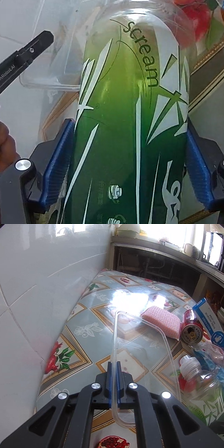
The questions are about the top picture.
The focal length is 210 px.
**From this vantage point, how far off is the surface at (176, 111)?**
3.8 inches.

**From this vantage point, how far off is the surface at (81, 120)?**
3.8 inches.

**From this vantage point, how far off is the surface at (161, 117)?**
3.7 inches.

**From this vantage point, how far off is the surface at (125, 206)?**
3.3 inches.

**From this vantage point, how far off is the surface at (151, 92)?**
3.7 inches.

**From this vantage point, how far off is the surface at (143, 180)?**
3.4 inches.

